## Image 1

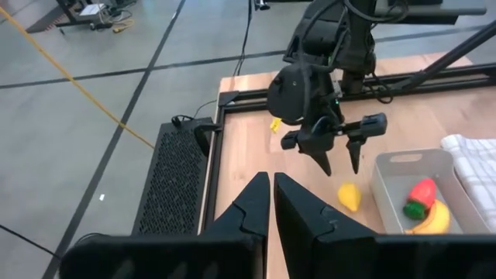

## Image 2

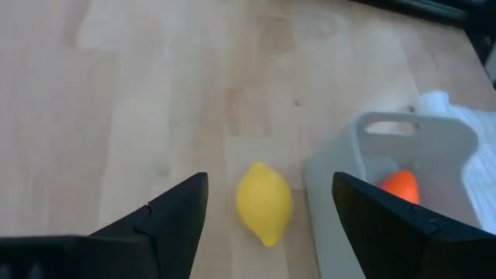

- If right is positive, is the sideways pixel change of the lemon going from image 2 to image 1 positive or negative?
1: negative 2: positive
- 2
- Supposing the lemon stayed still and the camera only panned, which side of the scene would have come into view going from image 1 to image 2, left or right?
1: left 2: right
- 2
